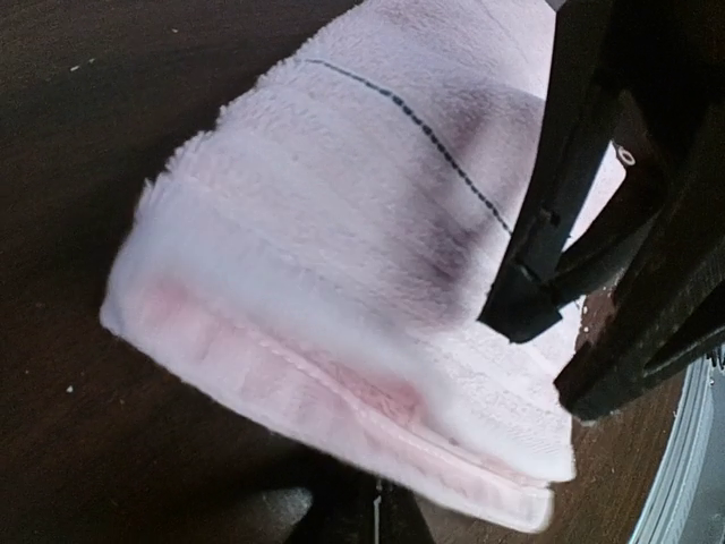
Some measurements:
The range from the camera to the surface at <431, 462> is 0.09 m.
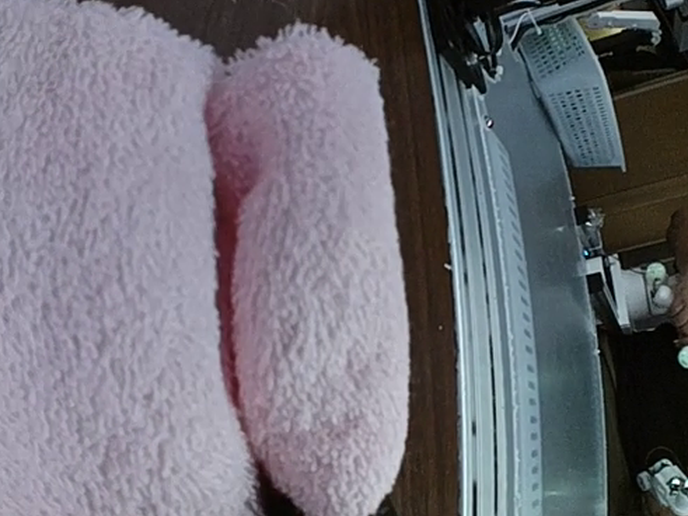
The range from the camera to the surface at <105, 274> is 0.06 m.
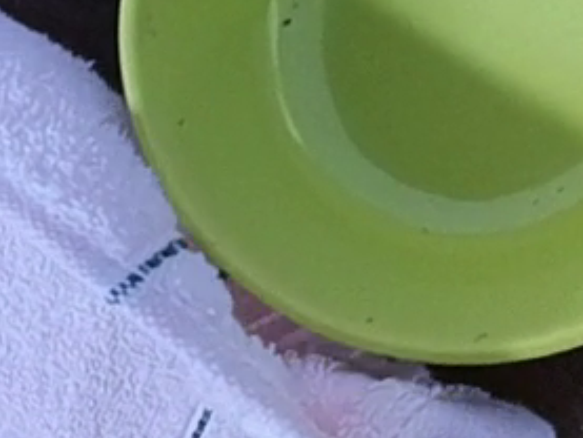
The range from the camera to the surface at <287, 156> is 0.14 m.
